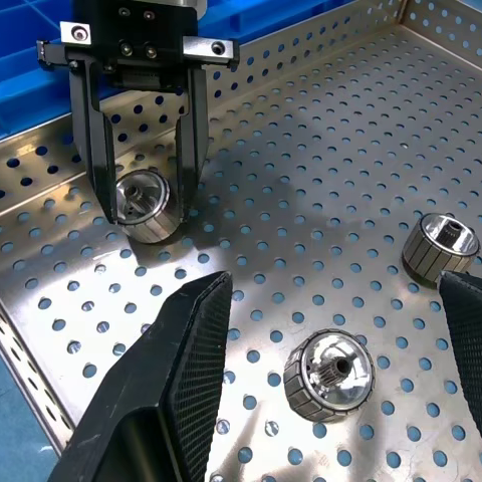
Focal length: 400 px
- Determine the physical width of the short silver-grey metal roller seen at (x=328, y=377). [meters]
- Maybe 0.040 meters.
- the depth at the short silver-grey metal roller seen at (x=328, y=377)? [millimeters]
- The camera is 164 millimeters from the short silver-grey metal roller seen at (x=328, y=377).
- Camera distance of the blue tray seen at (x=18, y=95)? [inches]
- Close to 7.4 inches.
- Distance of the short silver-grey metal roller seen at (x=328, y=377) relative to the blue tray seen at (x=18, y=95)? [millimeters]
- Around 194 millimeters, point to point.
